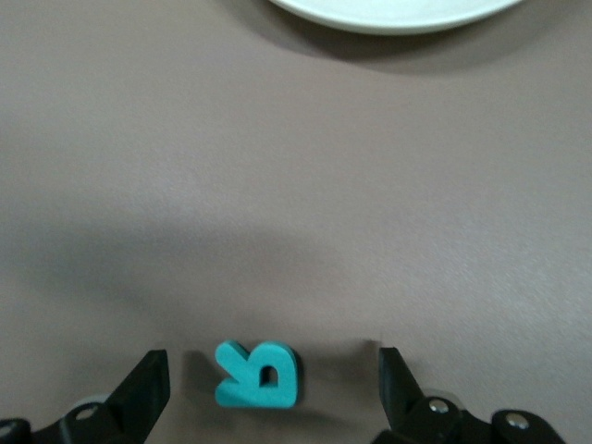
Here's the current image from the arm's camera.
The width across the small blue letter works out to 2.9 centimetres.
A string stretched from the small blue letter at pixel x=247, y=388 to the plate at pixel x=387, y=18 would measure 16.7 centimetres.
